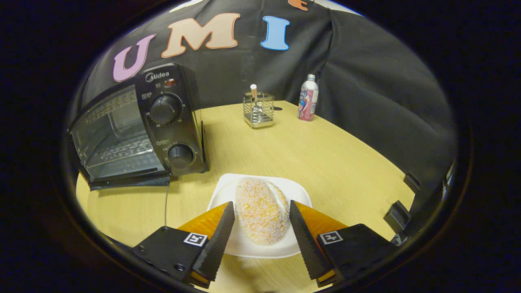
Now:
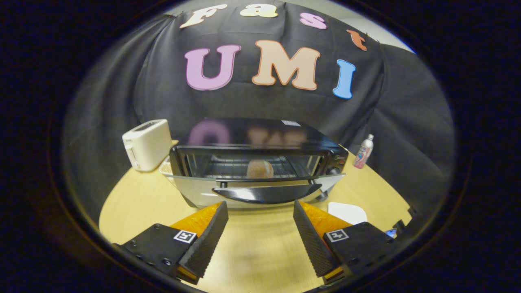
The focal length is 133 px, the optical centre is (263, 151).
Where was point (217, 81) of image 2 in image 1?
[134, 68]
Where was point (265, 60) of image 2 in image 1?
[174, 36]
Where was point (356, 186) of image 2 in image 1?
[297, 145]
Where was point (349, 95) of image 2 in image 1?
[285, 46]
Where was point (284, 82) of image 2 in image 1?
[195, 47]
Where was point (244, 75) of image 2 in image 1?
[157, 54]
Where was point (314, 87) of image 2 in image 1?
[234, 43]
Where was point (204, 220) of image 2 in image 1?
on the gripper
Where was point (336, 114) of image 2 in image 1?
[272, 67]
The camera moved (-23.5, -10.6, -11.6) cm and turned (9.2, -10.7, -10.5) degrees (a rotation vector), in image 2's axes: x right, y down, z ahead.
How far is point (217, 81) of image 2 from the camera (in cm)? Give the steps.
Match in image 1: (134, 68)
Lens distortion: too large to triangulate
Estimated depth ≈ 54.1 cm
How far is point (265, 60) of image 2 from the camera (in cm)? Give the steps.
Match in image 1: (174, 36)
Lens distortion: too large to triangulate
Estimated depth ≈ 50.8 cm
